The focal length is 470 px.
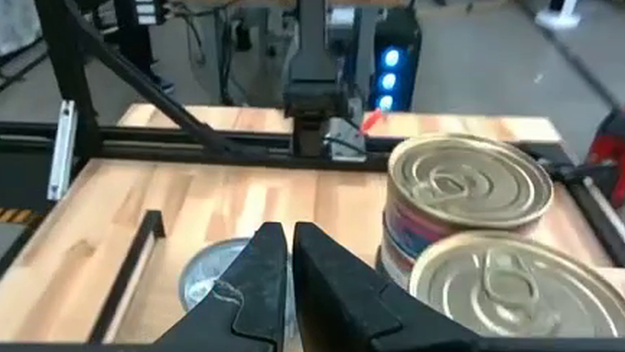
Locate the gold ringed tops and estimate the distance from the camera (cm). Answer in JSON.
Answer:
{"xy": [468, 185], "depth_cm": 27.3}

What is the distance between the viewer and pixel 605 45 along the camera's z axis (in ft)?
11.407

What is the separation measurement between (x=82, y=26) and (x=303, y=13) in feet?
1.035

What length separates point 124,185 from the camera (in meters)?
0.694

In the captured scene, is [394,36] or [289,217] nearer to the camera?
[289,217]

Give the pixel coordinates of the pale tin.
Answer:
(211, 276)

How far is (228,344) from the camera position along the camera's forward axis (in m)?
0.056

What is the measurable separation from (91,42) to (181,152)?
0.215 metres

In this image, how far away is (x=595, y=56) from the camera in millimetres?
3316

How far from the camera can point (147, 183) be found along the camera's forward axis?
69.9 centimetres

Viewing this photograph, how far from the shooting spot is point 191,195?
681 millimetres

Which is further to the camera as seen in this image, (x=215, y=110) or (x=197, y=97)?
(x=197, y=97)

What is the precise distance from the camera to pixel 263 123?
843mm

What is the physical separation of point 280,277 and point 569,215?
2.267 ft

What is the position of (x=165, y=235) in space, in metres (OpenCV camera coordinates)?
(-0.198, 0.080, 0.611)

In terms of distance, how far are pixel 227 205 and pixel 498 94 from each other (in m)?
2.543

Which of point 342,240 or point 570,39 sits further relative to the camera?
point 570,39

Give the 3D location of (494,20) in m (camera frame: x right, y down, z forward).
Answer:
(1.429, -1.239, 3.918)

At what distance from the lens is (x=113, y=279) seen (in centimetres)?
54.8
